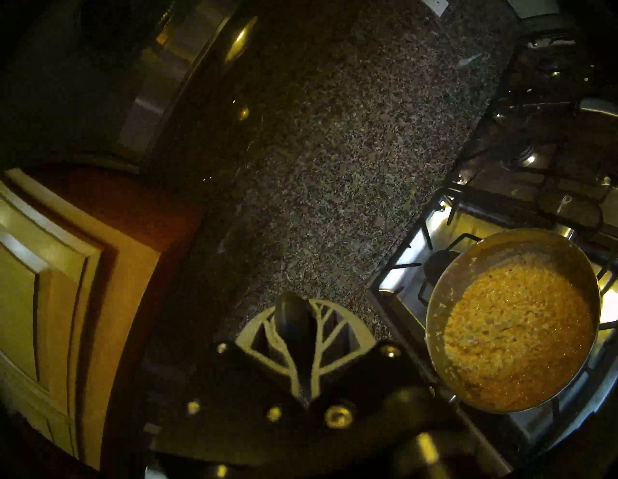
The point at <382, 20> — depth?
Answer:
17.9 inches.
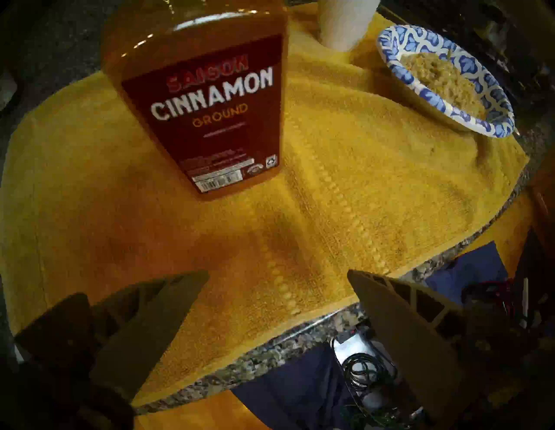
The point at <410, 64> — depth?
Answer:
8.5 inches.
